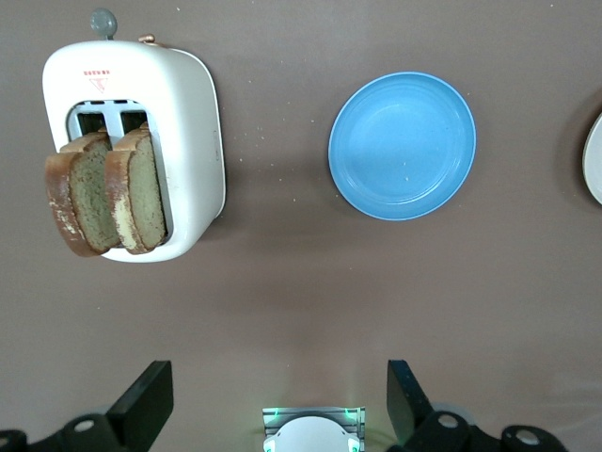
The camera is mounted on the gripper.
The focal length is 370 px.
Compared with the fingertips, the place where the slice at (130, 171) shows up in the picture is higher.
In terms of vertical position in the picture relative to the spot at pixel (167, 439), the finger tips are further up.
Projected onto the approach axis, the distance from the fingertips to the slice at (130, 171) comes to 151 millimetres.
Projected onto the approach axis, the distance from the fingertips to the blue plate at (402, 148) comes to 359 millimetres.
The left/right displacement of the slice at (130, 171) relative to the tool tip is 137 millimetres left.
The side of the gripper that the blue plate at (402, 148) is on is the right.
